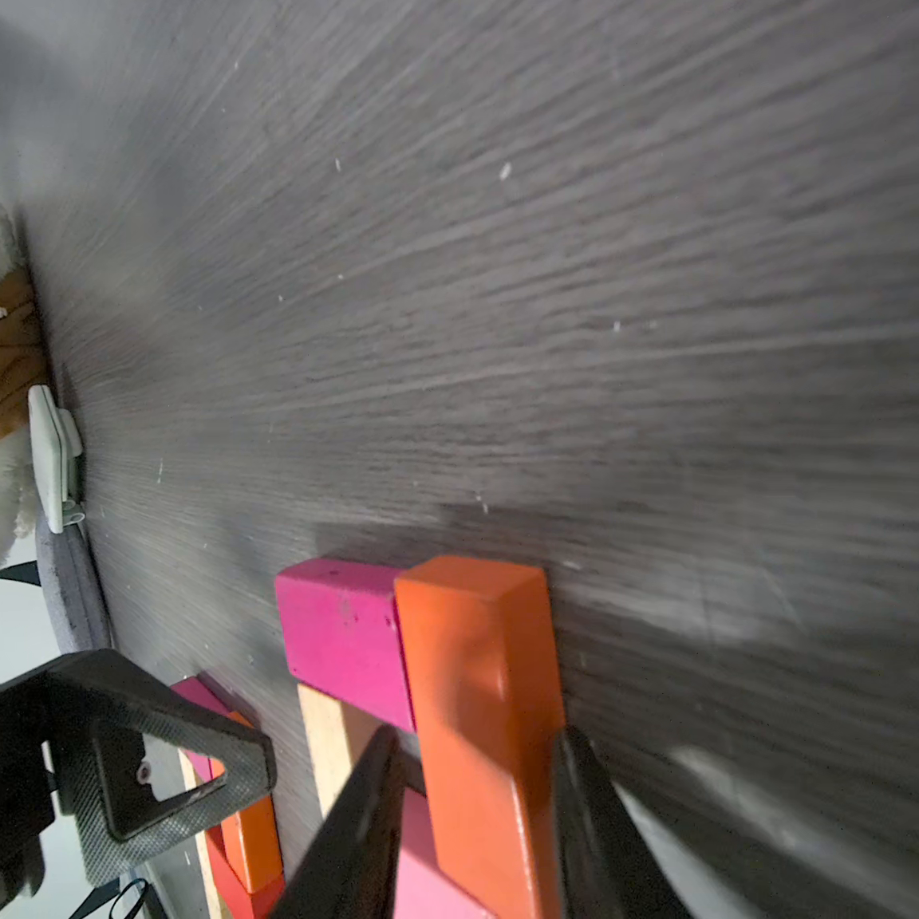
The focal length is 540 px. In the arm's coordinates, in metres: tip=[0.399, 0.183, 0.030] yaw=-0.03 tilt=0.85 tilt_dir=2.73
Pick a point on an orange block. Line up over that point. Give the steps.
Orange block: at (477, 707)
Going straight down, the gripper lands at: (490, 749)
Offset right in the picture ≈ -0.001 m
Offset up in the picture ≈ 0.007 m
Picture right, in the arm's axes = (cos(yaw), sin(yaw)) = (cos(-0.03), sin(-0.03)) = (1.000, -0.030)
Picture up, in the arm's axes = (-sin(yaw), cos(yaw)) = (0.030, 1.000)
Move = offset right * picture right + offset up * picture up = -0.001 * (1.000, -0.030) + 0.007 * (0.030, 1.000) = (-0.001, 0.007) m
Goal = tip + move = (0.399, 0.183) + (-0.001, 0.007) = (0.398, 0.190) m
Distance to move = sqrt((-0.001)^2 + 0.007^2) = 0.007 m
Lined up before moving (within 0.02 m)? 0.007 < 0.02, so yes
